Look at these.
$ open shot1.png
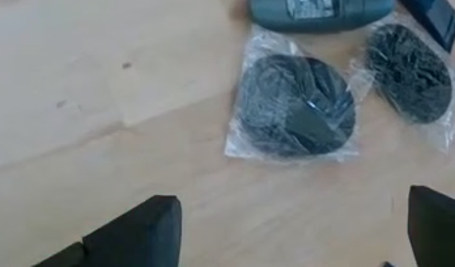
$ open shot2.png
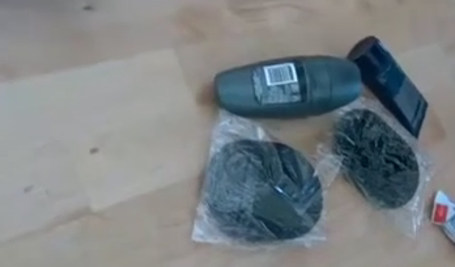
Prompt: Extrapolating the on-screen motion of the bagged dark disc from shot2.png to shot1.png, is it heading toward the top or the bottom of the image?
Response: the top

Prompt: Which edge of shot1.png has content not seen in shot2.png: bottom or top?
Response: bottom

